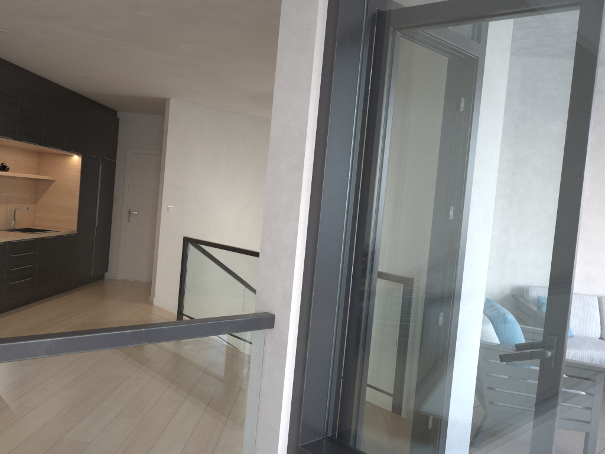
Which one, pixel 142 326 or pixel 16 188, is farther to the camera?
pixel 16 188

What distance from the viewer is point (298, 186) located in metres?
1.83

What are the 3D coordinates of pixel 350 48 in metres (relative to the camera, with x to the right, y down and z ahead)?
(0.17, -0.62, 1.83)

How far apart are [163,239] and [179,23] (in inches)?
145

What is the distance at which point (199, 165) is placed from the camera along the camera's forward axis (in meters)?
7.15

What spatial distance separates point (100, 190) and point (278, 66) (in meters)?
6.68

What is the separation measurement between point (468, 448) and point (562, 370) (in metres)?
0.37

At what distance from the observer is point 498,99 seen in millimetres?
1483

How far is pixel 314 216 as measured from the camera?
1.83m

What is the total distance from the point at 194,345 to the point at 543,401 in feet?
3.39

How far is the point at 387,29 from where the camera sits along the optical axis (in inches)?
70.0

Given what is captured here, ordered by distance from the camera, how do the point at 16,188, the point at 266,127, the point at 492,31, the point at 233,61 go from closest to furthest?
1. the point at 492,31
2. the point at 233,61
3. the point at 16,188
4. the point at 266,127

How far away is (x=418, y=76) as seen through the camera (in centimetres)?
168

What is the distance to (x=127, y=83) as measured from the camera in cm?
603

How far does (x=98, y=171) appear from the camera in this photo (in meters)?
7.81

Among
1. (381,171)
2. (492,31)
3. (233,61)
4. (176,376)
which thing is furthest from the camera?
(233,61)

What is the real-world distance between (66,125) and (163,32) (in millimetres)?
3368

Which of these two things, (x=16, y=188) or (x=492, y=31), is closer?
(x=492, y=31)

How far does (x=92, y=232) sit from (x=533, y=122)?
7397 millimetres

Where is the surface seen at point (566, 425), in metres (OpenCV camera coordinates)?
(0.67, 0.50, 1.32)

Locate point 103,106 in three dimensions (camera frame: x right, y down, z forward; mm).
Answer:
(-2991, -1812, 7859)

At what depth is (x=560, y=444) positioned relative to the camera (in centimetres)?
133

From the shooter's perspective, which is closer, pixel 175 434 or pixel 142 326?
pixel 142 326
